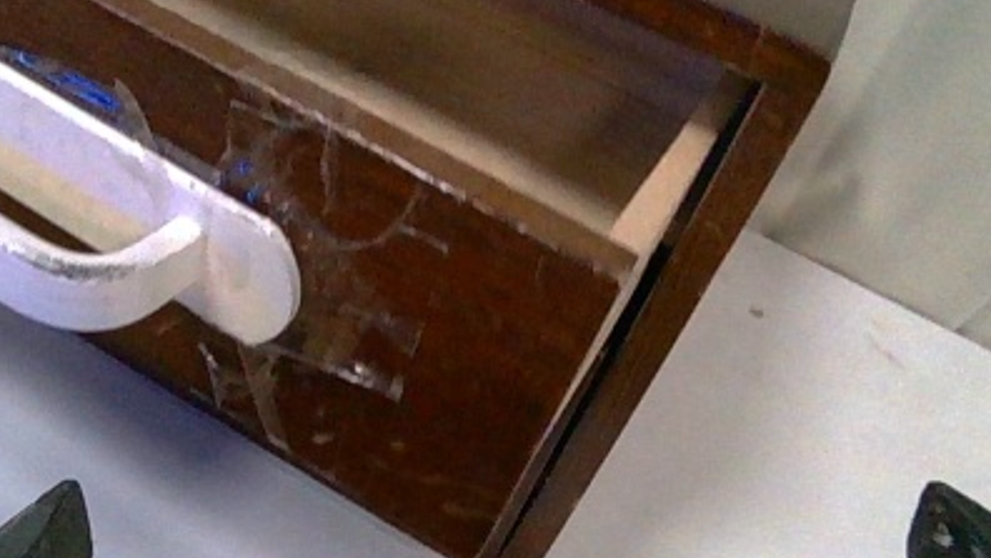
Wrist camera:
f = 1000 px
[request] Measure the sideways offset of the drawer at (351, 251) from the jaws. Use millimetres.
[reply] 17 mm to the left.
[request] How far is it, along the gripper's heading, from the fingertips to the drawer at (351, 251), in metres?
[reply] 0.083 m in the pointing direction.
